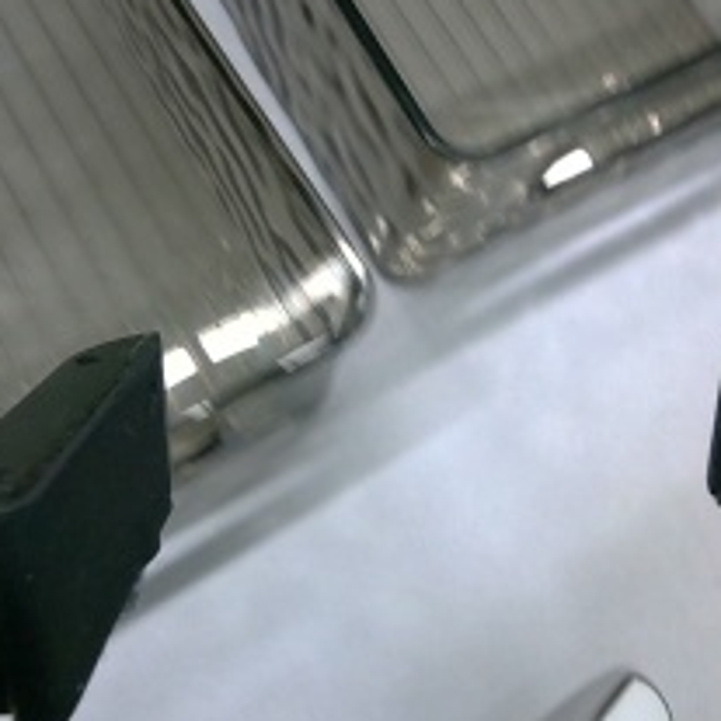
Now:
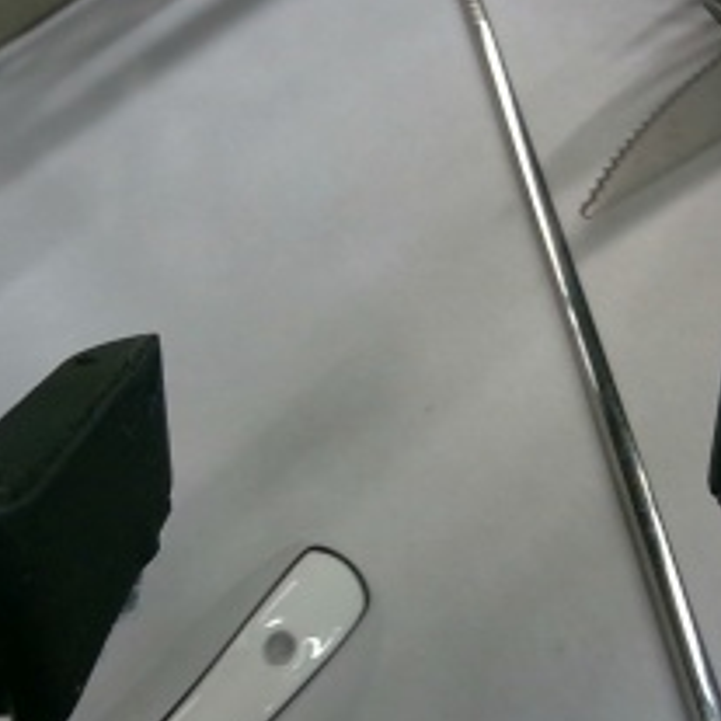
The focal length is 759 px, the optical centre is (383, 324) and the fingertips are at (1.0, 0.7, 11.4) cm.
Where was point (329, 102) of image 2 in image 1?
[660, 339]
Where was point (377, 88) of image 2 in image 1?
[694, 333]
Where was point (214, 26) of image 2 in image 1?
[585, 271]
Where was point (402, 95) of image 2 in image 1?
[710, 341]
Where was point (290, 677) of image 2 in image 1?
out of view
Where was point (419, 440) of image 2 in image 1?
[712, 604]
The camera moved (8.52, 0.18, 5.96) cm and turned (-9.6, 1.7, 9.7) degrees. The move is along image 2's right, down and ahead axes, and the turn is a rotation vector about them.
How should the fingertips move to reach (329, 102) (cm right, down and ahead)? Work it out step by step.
Same point in image 1: (660, 339)
Lens distortion: small
With the camera's turn undone = (660, 339) rotated by (9.6, -1.7, -9.7) degrees = (627, 167)
Shift in x = 627 - 329 = 298 px
Pixels from centre = 627 - 383 = 244 px
Depth = (focal length * move right - pixels from centre * move ahead) / shift = (759 * 8.52 - 244 * 5.96) / 298 = (6466.68 - 1454.24) / 298 = 5012.44 / 298 = 16.8 cm
Right of the camera = (x - centre x) * depth / focal length = (329 - 383) * 16.8 / 759 = -1.2 cm
Down from the camera = (y - centre y) * depth / focal length = (102 - 324) * 16.8 / 759 = -4.9 cm
Offset = (right, down, depth) - fingertips = (-1.2, -4.9, 16.8) - (1.0, 0.7, 11.4) = (-2.2, -5.6, 5.4) cm
If I closed now, would that point be between the fingertips? no
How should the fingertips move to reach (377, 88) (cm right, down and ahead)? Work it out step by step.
Same point in image 1: (694, 333)
Lens distortion: small
With the camera's turn undone = (694, 333) rotated by (9.6, -1.7, -9.7) degrees = (660, 155)
Shift in x = 660 - 377 = 283 px
Pixels from centre = 660 - 383 = 277 px
Depth = (focal length * move right - pixels from centre * move ahead) / shift = (759 * 8.52 - 277 * 5.96) / 283 = (6466.68 - 1650.92) / 283 = 4815.76 / 283 = 17.0 cm
Right of the camera = (x - centre x) * depth / focal length = (377 - 383) * 17.0 / 759 = -0.1 cm
Down from the camera = (y - centre y) * depth / focal length = (88 - 324) * 17.0 / 759 = -5.3 cm
Offset = (right, down, depth) - fingertips = (-0.1, -5.3, 17.0) - (1.0, 0.7, 11.4) = (-1.1, -6.0, 5.6) cm
If I closed now, would that point be between the fingertips? no
